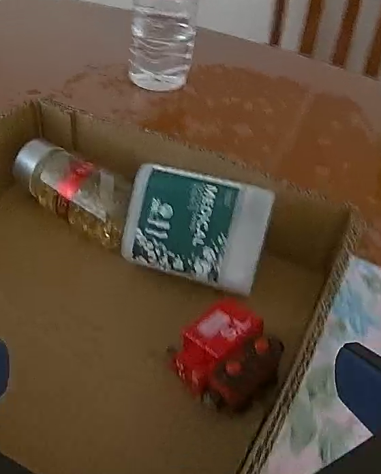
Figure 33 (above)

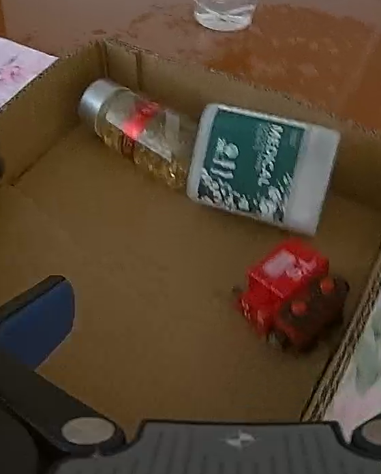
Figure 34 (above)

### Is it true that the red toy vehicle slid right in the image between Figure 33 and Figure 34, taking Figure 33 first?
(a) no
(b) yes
(b)

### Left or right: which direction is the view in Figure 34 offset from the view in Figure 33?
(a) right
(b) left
(b)

